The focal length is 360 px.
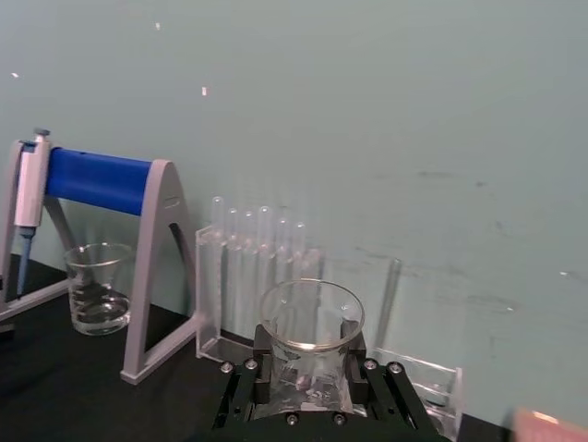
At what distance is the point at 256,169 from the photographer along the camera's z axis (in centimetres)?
48.4

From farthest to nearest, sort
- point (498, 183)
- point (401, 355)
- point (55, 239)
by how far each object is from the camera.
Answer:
point (55, 239) → point (401, 355) → point (498, 183)

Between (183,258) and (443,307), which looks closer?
(443,307)

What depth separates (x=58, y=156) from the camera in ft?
1.664

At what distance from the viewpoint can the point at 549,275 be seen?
36.9 cm

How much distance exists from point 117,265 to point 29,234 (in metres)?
0.126

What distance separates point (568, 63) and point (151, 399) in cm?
55.3

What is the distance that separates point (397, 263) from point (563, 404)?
22.9 cm

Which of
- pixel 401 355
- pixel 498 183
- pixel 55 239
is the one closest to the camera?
pixel 498 183

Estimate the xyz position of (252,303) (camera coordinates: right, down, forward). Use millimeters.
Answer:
(-61, 122, 535)

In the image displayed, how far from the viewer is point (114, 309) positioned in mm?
546

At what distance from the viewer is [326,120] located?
0.427 metres

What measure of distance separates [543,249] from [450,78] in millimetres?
196

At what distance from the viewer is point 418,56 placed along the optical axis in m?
0.370

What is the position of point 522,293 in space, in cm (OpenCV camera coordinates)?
(24.3, 7.7, 38.4)

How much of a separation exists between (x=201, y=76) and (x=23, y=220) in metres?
0.314

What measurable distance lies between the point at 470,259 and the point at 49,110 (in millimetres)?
705

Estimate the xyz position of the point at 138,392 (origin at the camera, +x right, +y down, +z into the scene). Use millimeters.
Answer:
(-188, 208, 436)

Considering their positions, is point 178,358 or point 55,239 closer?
point 178,358

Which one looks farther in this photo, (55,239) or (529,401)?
(55,239)

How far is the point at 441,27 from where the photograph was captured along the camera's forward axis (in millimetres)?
355

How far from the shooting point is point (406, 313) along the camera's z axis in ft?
1.457

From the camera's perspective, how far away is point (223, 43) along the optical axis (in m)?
0.457
